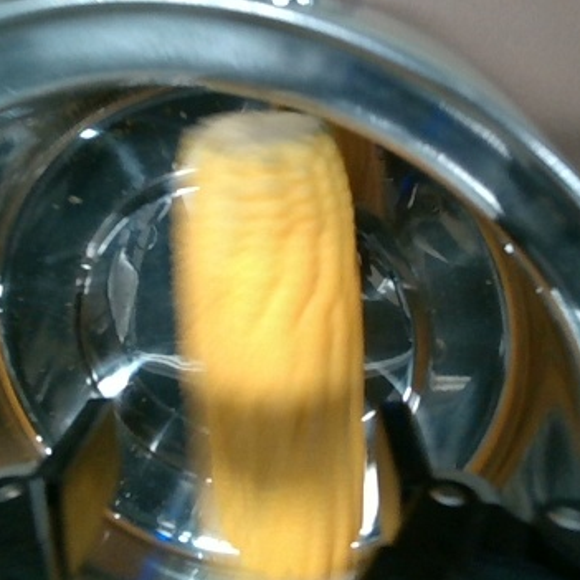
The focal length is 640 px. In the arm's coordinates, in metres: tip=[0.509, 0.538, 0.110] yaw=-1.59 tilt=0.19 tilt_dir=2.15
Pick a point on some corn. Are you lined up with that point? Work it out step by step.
Corn: at (268, 336)
Where the gripper would land: (251, 427)
Offset right in the picture ≈ 0.005 m
Offset up in the picture ≈ 0.026 m
Picture right, in the arm's axes = (cos(yaw), sin(yaw)) = (cos(-1.59), sin(-1.59)) = (-0.019, -1.000)
Picture up, in the arm's axes = (-sin(yaw), cos(yaw)) = (1.000, -0.019)
Move = offset right × picture right + offset up × picture up = 0.005 × (-0.019, -1.000) + 0.026 × (1.000, -0.019) = (0.026, -0.005) m
Target = tip + move = (0.509, 0.538) + (0.026, -0.005) = (0.535, 0.533) m
Length of the move = √(0.026² + (-0.005)²) = 0.026 m
Lined up (within 0.02 m)? 0.026 ≥ 0.02, so no
